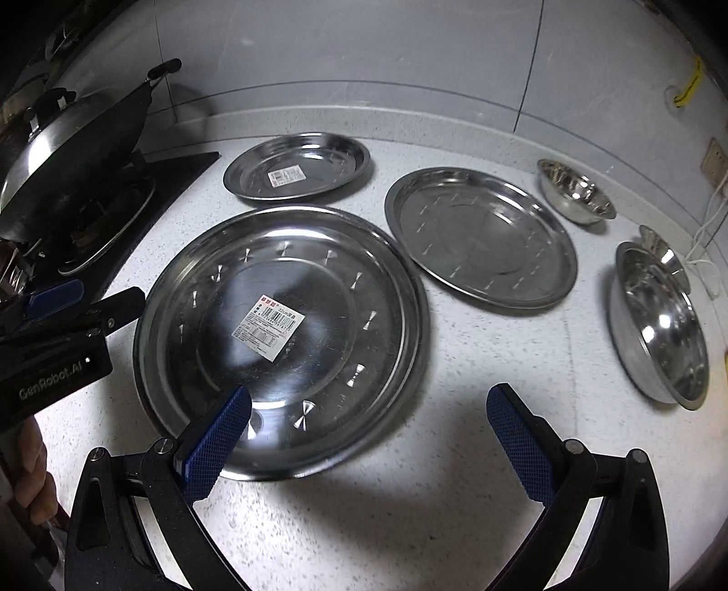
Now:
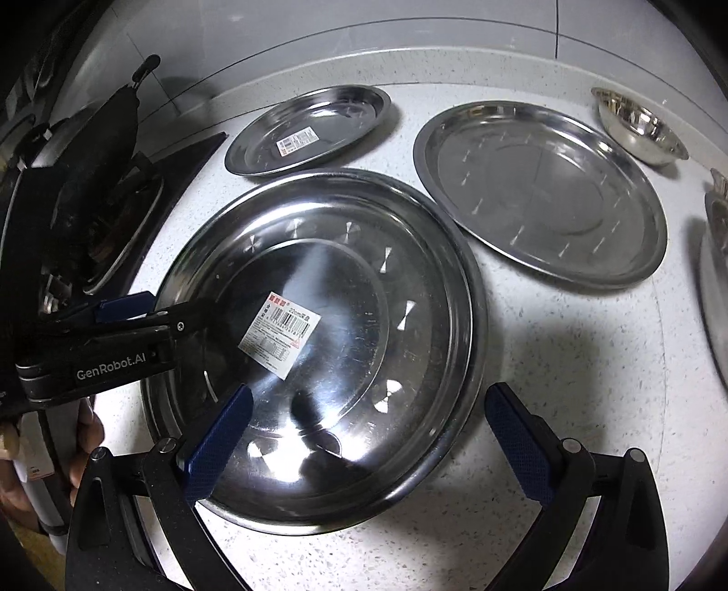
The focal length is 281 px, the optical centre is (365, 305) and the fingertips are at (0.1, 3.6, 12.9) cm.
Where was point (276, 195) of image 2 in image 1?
[269, 219]
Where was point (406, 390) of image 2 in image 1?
[369, 371]
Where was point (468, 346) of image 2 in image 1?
[415, 344]
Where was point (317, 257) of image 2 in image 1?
[302, 272]
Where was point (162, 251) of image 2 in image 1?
[153, 248]
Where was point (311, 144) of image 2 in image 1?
[299, 181]
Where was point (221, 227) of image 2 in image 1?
[221, 236]
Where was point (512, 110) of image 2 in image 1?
[465, 175]
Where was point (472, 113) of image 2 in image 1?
[433, 176]
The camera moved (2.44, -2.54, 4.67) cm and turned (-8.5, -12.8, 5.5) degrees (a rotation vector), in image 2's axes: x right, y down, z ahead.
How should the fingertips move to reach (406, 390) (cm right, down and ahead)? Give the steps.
Match in image 1: (369, 371)
Lens distortion: small
Without the rotation = (369, 371) rotated by (8.5, 12.8, -5.5) degrees = (437, 326)
Parallax in y = 326 - 390 = -64 px
Pixels from centre = 326 - 305 = 21 px
Depth = (focal length * move down - pixels from centre * move ahead) / parallax = (281 * (-2.54) - 21 * 4.67) / (-64) = (-713.74 - 98.07) / (-64) = -811.81 / (-64) = 12.7 cm
Right of the camera: about 1.9 cm
Down from the camera: about 4.0 cm
From the fingertips = (right, down, depth) - fingertips = (1.9, 4.0, 12.7) - (0.1, 3.6, 12.9) = (1.8, 0.4, -0.2) cm
Is that point where the fingertips would close? yes
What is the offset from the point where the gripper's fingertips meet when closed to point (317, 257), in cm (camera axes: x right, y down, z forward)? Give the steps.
Match in image 1: (302, 272)
Lens distortion: small
Without the rotation = (302, 272) rotated by (8.5, 12.8, -5.5) degrees = (360, 233)
Parallax in x = 360 - 317 = 43 px
Pixels from centre = 360 - 365 = -5 px
Depth = (focal length * move right - pixels from centre * move ahead) / parallax = (281 * 2.44 - (-5) * 4.67) / 43 = (685.64 - (-23.35)) / 43 = 708.99 / 43 = 16.5 cm
Right of the camera = (x - centre x) * depth / focal length = (317 - 365) * 16.5 / 281 = -2.8 cm
Down from the camera = (y - centre y) * depth / focal length = (257 - 305) * 16.5 / 281 = -2.8 cm
From the fingertips = (right, down, depth) - fingertips = (-2.8, -2.8, 16.5) - (0.1, 3.6, 12.9) = (-2.9, -6.4, 3.6) cm
Is that point where the fingertips would close? no
